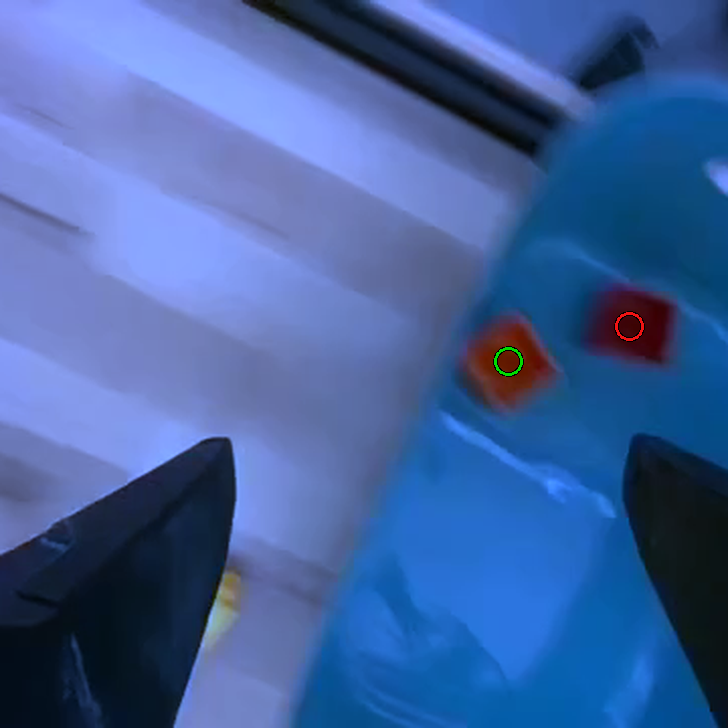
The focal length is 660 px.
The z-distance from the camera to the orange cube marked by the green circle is 0.293 m.
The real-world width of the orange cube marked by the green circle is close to 0.039 m.
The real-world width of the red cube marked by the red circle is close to 0.040 m.
